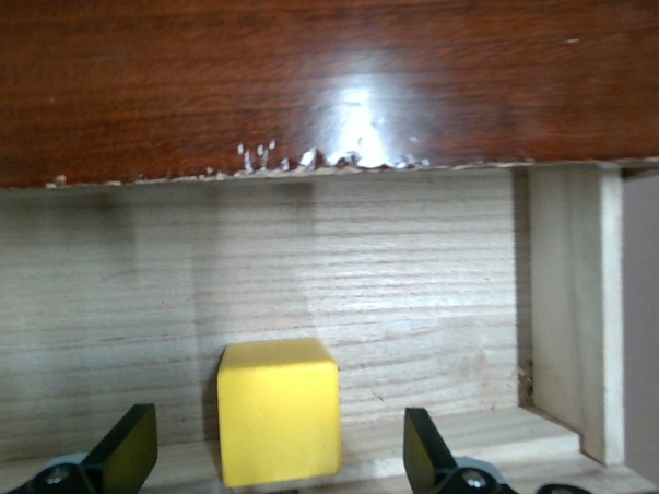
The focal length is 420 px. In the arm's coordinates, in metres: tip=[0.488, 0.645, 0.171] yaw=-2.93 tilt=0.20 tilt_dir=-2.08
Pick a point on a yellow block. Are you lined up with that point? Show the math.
Yellow block: at (279, 410)
Going straight down, the gripper lands at: (281, 405)
Offset right in the picture ≈ 0.000 m
Offset up in the picture ≈ -0.002 m
Picture right, in the arm's axes = (cos(yaw), sin(yaw)) = (cos(-2.93), sin(-2.93)) = (-0.978, -0.210)
Picture up, in the arm's axes = (-sin(yaw), cos(yaw)) = (0.210, -0.978)
Move = offset right × picture right + offset up × picture up = 0.000 × (-0.978, -0.210) + (-0.002) × (0.210, -0.978) = (0.000, 0.002) m
Target = tip + move = (0.488, 0.645) + (0.000, 0.002) = (0.488, 0.647) m
Length of the move = √(0.000² + 0.002²) = 0.002 m
Lined up (within 0.02 m)? 0.002 < 0.02, so yes
